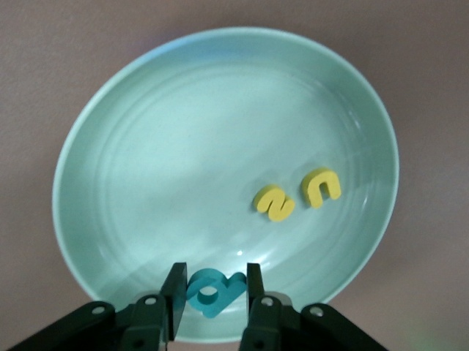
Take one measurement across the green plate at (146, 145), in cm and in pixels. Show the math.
Actual size ≈ 18.7 cm
Edge pixels: (56, 168), (399, 168)
Apparent size = 399 - 56 = 343 px
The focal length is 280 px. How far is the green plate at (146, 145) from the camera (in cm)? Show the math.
Distance from the camera = focal length * actual size / apparent size = 280 * 18.7 / 343 = 15.3 cm
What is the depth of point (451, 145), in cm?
20.9
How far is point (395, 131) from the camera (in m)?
0.194
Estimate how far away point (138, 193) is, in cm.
16.7
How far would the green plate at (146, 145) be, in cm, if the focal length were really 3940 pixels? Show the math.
Distance from the camera = focal length * actual size / apparent size = 3940 * 18.7 / 343 = 214.8 cm
